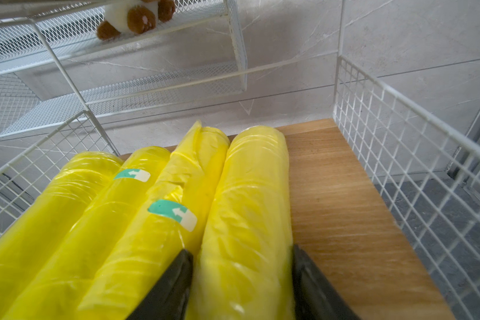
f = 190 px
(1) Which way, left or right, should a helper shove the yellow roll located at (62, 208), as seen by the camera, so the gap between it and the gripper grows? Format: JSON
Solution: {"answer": "left"}
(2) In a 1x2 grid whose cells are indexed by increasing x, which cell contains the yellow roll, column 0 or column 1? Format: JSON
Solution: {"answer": "column 0"}
